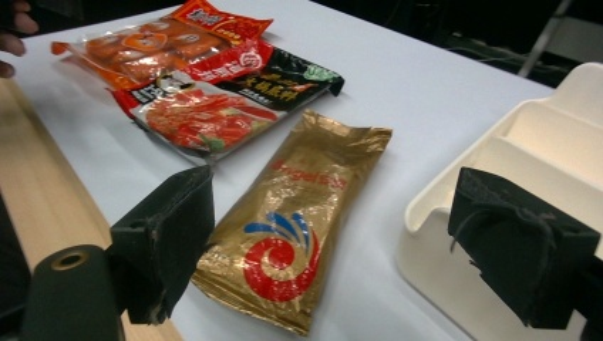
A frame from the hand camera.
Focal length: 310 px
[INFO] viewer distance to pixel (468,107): 36.8 centimeters
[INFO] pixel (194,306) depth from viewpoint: 19.7 centimeters
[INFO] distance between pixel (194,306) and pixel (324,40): 42.6 centimeters
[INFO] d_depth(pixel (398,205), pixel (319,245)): 5.9 centimeters
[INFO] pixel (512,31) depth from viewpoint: 185.3 centimeters
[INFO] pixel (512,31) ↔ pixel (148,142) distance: 225.7 centimeters
